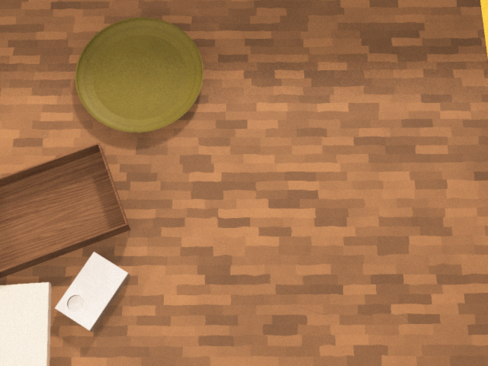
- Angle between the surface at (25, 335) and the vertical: 90°
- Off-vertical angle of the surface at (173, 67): 90°
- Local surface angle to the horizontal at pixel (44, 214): 0°
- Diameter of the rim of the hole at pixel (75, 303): 15 mm
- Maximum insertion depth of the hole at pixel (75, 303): 4 mm
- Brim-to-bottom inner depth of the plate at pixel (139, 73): 7 mm
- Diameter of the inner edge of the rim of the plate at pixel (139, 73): 129 mm
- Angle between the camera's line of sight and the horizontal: 71°
